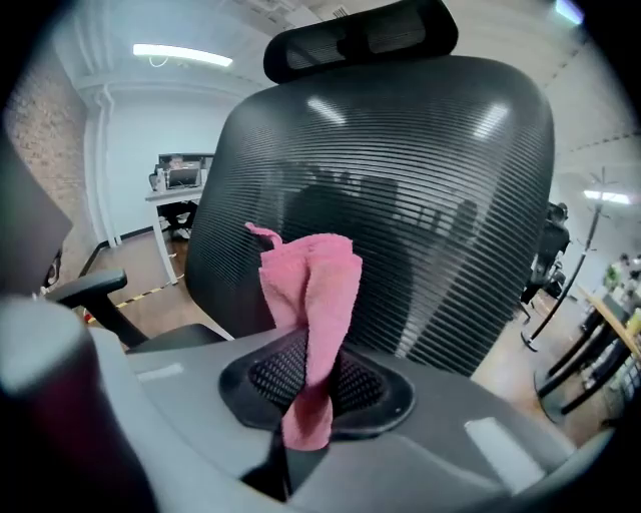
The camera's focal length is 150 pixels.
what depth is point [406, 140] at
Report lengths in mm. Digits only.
86
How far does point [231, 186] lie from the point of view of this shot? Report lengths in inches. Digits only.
7.5
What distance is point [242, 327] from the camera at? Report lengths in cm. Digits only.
16.0
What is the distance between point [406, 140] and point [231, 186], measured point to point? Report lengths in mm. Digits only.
218
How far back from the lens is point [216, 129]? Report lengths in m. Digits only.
2.129
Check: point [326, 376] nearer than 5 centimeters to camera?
Nope
